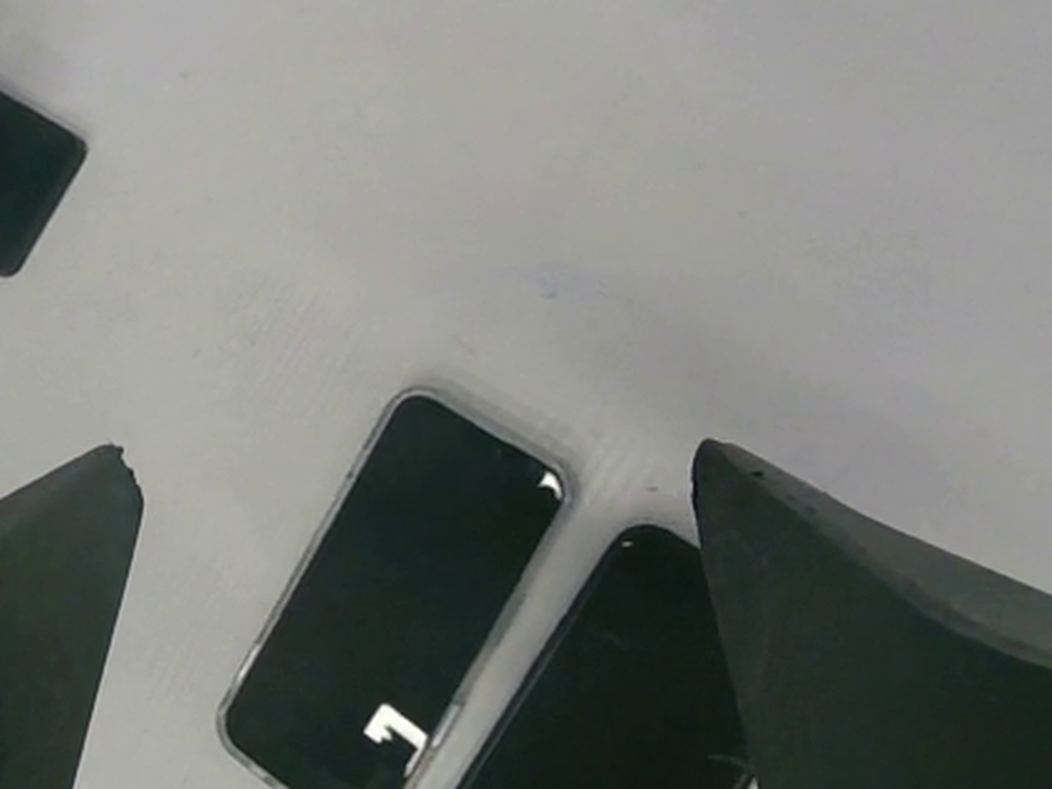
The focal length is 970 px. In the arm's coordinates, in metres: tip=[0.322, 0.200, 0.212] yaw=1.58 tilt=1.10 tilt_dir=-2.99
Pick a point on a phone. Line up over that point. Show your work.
Phone: pixel (340, 703)
Spot straight below the gripper: (571, 509)
Error right in the image ≈ -0.083 m
Error up in the image ≈ -0.066 m
Image right, in the arm's axes = (cos(yaw), sin(yaw)) = (cos(1.58), sin(1.58)) = (-0.009, 1.000)
Image up, in the arm's axes = (-sin(yaw), cos(yaw)) = (-1.000, -0.009)
Move = error right · image right + error up · image up = -0.083 · (-0.009, 1.000) + (-0.066) · (-1.000, -0.009) = (0.067, -0.082) m
Goal = tip + move = (0.322, 0.200) + (0.067, -0.082) = (0.389, 0.118) m
Distance to move = √(0.067² + (-0.082)²) = 0.106 m
Lined up to begin with (within 0.02 m)? 0.106 ≥ 0.02, so no
